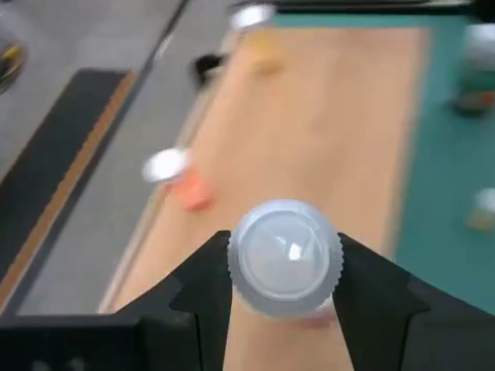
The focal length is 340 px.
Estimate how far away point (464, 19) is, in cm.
49.3
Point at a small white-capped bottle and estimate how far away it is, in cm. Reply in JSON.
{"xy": [284, 258], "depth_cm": 8.6}
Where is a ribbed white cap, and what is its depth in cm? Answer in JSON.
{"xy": [258, 270], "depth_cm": 8.6}
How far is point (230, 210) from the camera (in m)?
0.279
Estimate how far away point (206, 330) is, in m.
0.067
